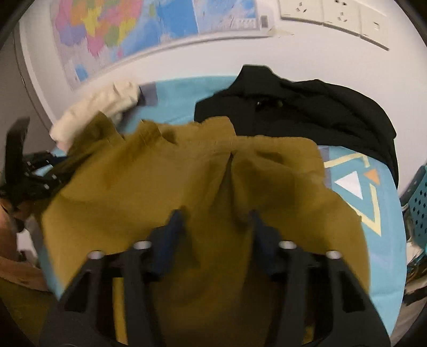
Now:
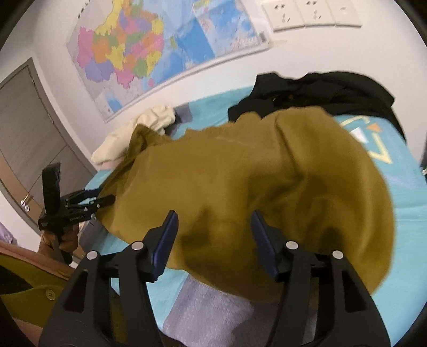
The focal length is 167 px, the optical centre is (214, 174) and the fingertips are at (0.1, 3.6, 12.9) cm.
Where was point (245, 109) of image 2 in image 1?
[216, 108]
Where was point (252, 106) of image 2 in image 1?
[227, 106]
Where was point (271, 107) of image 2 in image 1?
[250, 113]
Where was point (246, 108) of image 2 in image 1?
[217, 108]
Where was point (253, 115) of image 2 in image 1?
[224, 123]
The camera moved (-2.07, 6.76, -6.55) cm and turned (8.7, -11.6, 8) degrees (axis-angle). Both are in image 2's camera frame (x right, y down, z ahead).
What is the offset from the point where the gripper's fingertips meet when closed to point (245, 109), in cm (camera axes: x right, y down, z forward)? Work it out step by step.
In image 1: (216, 108)
Lens distortion: too large to triangulate
Depth by eye ≈ 32.3 cm
Right of the camera ≈ 6.4 cm
Down from the camera ≈ -13.7 cm
From the fingertips = (right, down, depth) - fingertips = (6.4, -13.7, 32.3) - (0.1, 3.6, 12.9) = (6.3, -17.3, 19.4) cm
Would closing now pinch that exact spot? no
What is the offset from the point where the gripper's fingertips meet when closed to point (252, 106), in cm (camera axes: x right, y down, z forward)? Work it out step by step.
In image 1: (227, 106)
Lens distortion: too large to triangulate
Depth by eye ≈ 31.5 cm
Right of the camera ≈ 7.7 cm
Down from the camera ≈ -14.1 cm
From the fingertips = (right, down, depth) - fingertips = (7.7, -14.1, 31.5) - (0.1, 3.6, 12.9) = (7.6, -17.7, 18.6) cm
Would closing now pinch that exact spot? no
